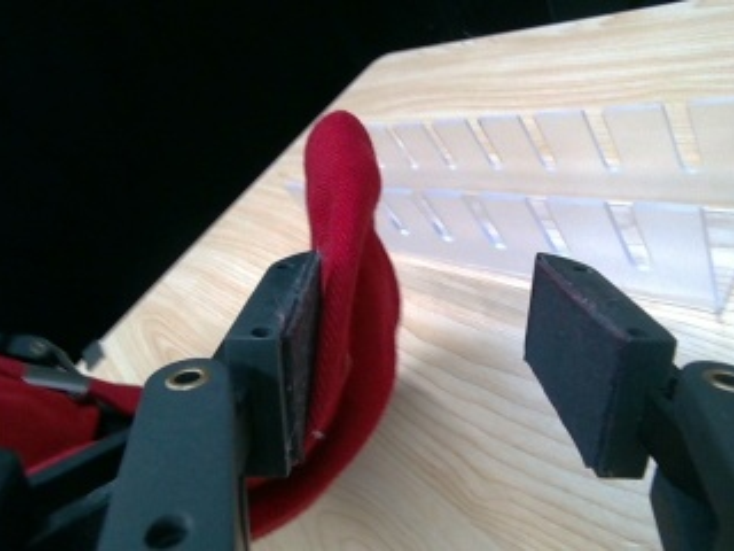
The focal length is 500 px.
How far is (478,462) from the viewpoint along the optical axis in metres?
0.23

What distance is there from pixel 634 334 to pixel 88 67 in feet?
2.77

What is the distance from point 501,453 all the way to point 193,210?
749 mm

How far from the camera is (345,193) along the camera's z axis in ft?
0.38

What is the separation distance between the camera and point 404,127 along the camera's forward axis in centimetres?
35.2

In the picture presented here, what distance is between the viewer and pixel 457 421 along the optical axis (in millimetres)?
249

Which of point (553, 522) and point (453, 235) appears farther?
point (453, 235)

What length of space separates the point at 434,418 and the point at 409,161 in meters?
0.20

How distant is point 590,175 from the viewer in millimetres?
281

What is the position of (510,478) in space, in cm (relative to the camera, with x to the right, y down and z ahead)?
(6.3, 9.0, 21.5)

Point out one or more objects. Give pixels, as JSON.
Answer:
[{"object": "clear plastic rack", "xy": [590, 196]}]

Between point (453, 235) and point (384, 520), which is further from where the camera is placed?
point (453, 235)

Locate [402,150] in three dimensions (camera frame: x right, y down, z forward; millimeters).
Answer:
(27, -94, 373)

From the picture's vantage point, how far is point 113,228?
80.0 cm

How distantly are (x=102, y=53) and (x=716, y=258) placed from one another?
0.81 metres

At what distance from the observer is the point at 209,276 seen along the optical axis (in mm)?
510

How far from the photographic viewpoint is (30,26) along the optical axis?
2.221 feet

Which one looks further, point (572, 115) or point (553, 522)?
point (572, 115)
